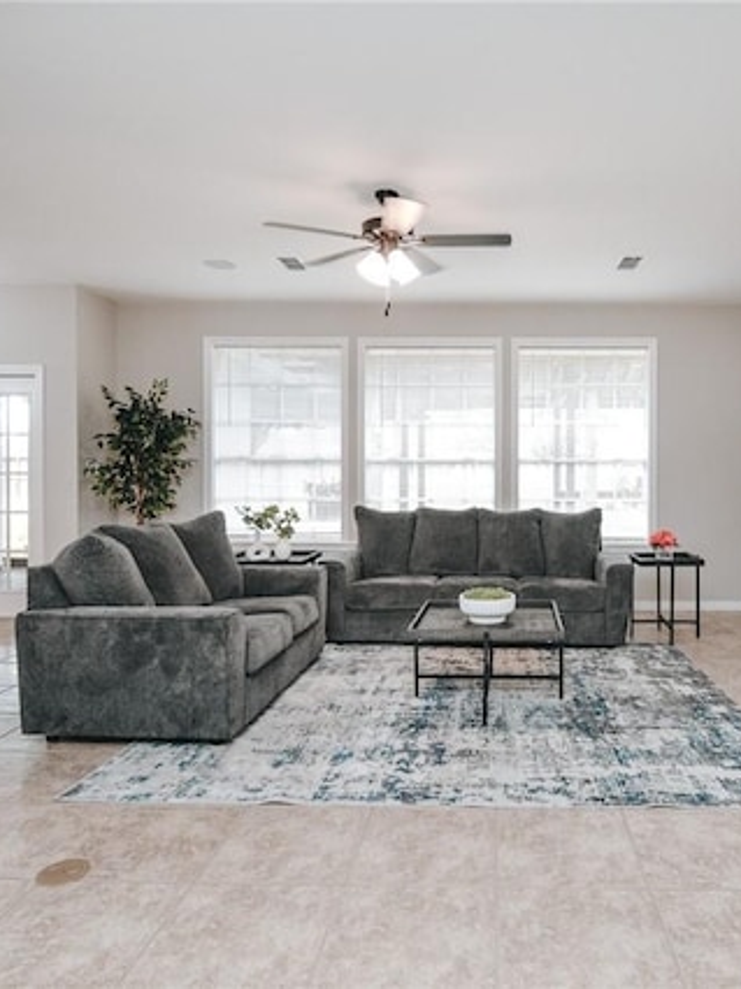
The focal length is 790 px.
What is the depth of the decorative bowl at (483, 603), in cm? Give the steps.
Edges: (457, 605), (516, 605)
True span ~ 30.5 cm
Span in pixels = 516 - 457 = 59 px
Depth = focal length * true span / span in pixels = 790 * 30.5 / 59 = 408.4 cm
